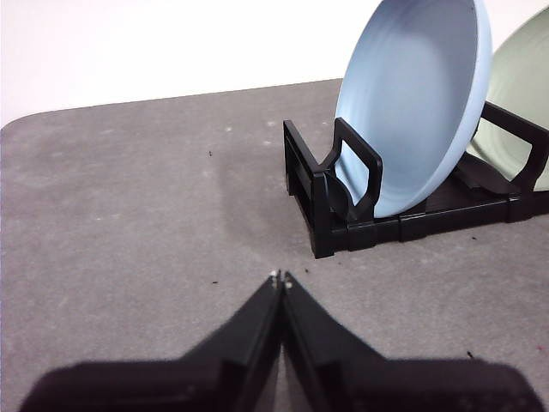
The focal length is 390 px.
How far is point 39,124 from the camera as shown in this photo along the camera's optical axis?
643mm

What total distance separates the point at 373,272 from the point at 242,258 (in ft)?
0.353

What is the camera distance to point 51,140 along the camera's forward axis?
58.2 centimetres

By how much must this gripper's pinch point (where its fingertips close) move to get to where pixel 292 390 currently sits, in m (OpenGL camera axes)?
(0.002, -0.019, 0.020)

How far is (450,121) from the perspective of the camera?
27.8cm

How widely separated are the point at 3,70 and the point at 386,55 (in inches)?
25.64

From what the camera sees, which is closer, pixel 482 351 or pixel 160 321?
pixel 482 351

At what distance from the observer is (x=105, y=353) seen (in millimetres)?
255

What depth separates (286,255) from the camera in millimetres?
329

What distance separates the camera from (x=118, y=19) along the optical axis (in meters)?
0.658

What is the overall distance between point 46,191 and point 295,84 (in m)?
0.478

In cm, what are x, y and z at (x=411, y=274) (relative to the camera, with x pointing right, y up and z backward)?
(10.0, -5.2, -30.0)

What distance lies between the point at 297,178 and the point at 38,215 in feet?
0.885

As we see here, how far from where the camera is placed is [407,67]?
34.8cm

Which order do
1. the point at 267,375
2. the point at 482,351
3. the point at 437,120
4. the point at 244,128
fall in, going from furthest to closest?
the point at 244,128, the point at 437,120, the point at 482,351, the point at 267,375

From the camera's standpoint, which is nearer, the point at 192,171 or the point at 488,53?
the point at 488,53

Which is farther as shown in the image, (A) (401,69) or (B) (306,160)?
(A) (401,69)

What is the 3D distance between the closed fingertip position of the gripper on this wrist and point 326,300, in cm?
16.7

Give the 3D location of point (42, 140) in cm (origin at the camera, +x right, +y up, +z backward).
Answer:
(-35.6, 9.9, -58.4)

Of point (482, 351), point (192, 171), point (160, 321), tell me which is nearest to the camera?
point (482, 351)

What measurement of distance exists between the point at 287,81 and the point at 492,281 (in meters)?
0.580

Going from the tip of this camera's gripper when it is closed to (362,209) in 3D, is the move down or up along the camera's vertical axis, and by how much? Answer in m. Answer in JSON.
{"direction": "up", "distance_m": 0.027}

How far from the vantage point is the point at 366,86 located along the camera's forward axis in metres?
0.401

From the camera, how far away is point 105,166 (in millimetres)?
492

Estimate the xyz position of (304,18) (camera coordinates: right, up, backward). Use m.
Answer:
(0.043, 0.341, -0.708)

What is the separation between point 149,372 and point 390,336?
22.5cm

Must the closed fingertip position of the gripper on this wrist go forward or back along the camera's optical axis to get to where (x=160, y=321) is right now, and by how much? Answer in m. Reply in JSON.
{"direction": "forward", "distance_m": 0.152}
